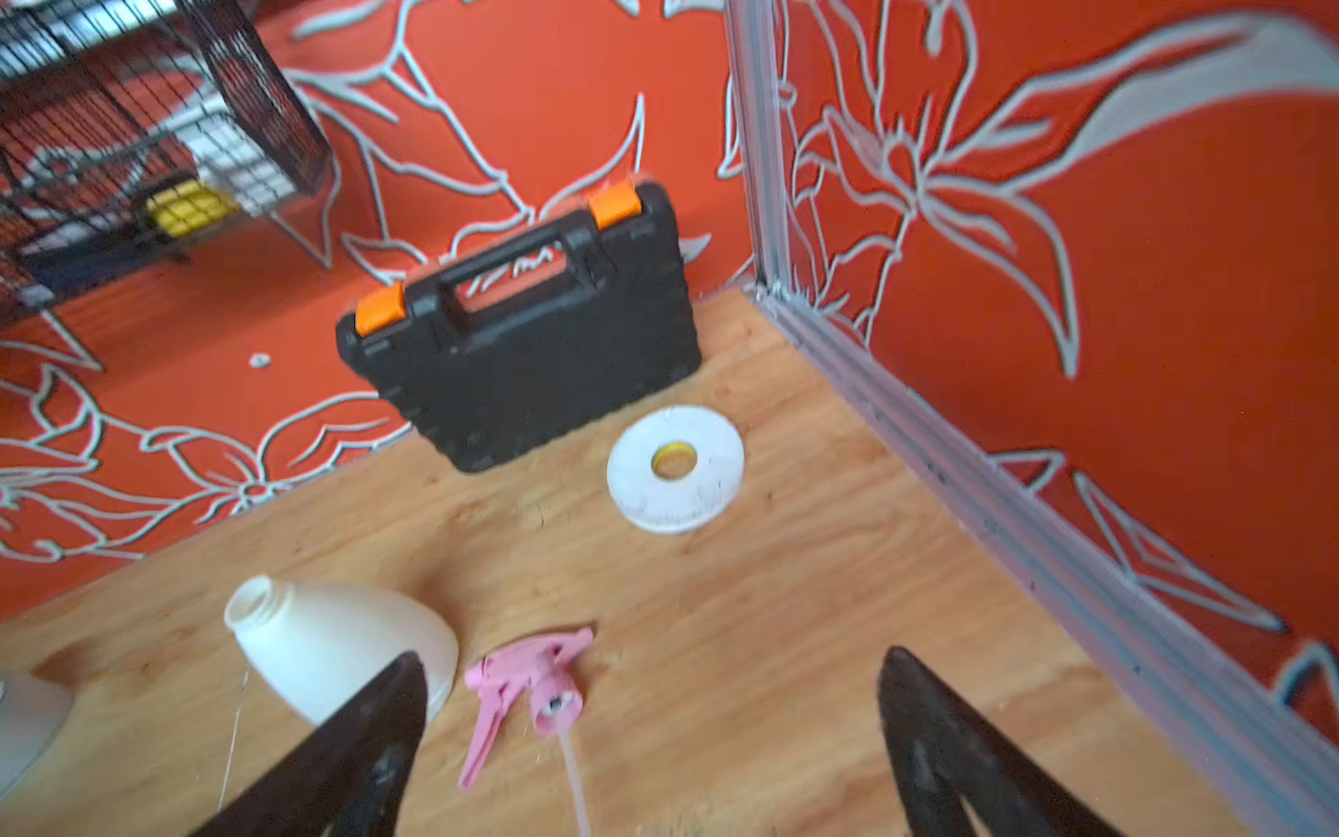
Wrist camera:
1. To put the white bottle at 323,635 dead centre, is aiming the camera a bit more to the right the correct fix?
no
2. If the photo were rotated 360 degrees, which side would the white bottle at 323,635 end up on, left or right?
left
